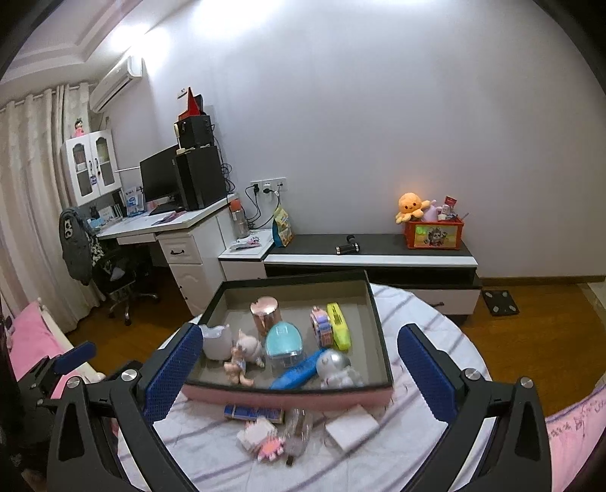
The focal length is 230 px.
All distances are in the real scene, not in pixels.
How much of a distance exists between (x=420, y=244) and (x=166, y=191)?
5.797 ft

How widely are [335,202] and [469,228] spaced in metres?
0.904

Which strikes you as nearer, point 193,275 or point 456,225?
point 456,225

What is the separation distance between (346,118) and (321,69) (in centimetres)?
34.7

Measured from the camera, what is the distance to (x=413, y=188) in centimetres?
122.0

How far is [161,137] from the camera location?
4.912 ft

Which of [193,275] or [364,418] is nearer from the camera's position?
[364,418]

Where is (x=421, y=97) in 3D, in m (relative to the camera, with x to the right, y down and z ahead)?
(0.690, -0.911, 0.942)

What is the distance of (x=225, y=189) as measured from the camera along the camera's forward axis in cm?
149.0

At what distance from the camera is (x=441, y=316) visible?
1.121 ft

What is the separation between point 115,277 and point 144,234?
571 millimetres

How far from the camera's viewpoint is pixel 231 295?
1.495 feet

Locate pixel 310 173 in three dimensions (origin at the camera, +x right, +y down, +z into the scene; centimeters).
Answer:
(7.5, -52.3, 136.2)

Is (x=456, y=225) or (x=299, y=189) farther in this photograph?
(x=299, y=189)

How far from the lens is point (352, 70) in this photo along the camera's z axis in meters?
0.977

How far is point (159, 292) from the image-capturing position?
190.6cm

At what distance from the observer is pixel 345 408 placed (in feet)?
0.772
